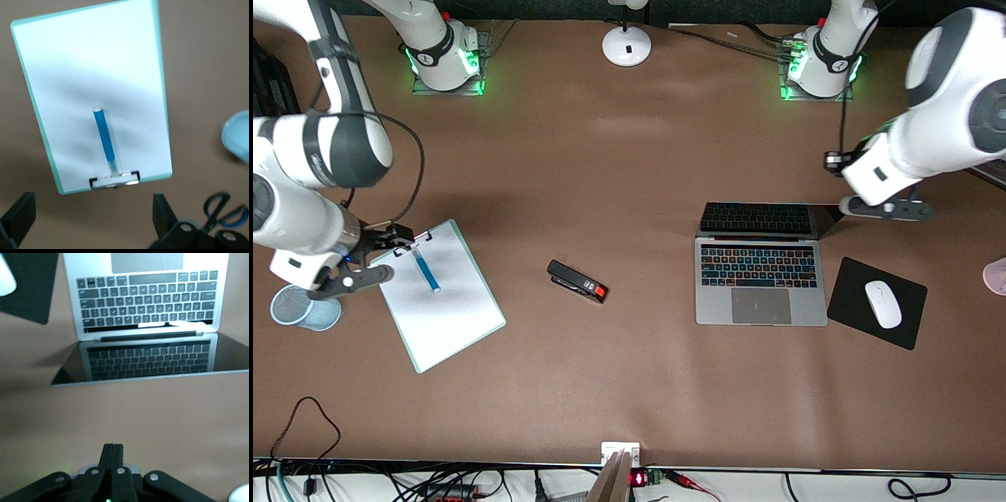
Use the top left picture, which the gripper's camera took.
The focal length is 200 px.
(1) Check the distance from my fingertips to the metal clip at (115, 180). A rough figure will do.
Solution: 22cm
